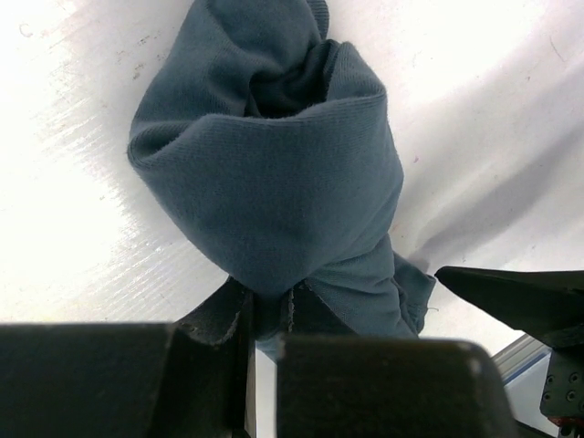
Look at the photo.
What's the camera's distance to the spot at pixel column 156, row 32? Use inches. Answer: It's 4.5 inches away.
What's the camera's distance to the spot at pixel column 327, row 47? Use inches. Answer: It's 4.9 inches away.
What's the camera's distance to the spot at pixel column 276, row 289? Use inches. Answer: It's 4.1 inches away.
What's the camera's distance to the spot at pixel column 400, row 115? Use inches. Answer: It's 6.5 inches away.
